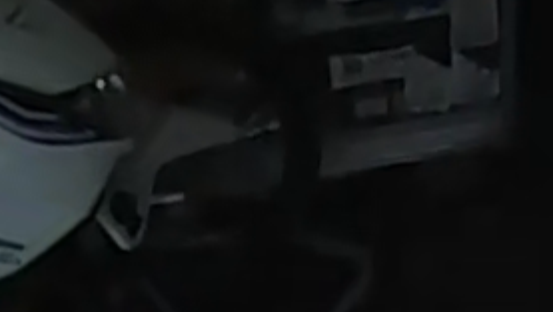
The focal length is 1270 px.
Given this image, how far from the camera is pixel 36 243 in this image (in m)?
1.24

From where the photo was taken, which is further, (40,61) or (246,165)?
(246,165)

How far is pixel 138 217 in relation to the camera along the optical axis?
1394 millimetres

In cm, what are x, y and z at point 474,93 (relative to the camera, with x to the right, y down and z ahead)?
(31.5, -10.1, 205.4)

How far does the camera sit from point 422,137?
2.07 meters

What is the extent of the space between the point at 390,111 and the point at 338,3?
0.21 m

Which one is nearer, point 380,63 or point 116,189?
point 116,189

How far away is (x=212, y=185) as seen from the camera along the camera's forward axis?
6.410 ft

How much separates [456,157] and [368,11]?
30.7 centimetres

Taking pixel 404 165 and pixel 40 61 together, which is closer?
pixel 40 61

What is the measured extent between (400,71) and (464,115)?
5.30 inches

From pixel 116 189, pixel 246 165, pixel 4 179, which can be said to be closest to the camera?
pixel 4 179

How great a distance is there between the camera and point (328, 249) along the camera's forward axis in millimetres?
2075

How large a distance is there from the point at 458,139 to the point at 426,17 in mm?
227

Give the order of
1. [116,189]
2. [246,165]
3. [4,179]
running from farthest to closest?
[246,165] > [116,189] > [4,179]

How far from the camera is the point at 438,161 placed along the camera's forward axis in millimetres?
2107

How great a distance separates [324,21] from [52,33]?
75.4 centimetres

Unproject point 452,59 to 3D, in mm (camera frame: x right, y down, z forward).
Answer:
(276, -152, 2020)

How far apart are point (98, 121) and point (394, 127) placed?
88.8 cm

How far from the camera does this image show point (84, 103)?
1238 millimetres

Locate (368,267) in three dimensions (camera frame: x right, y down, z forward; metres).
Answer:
(0.149, 0.180, 2.094)

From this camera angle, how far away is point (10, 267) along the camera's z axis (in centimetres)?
123.4

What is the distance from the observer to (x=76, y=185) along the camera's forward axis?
1232 mm
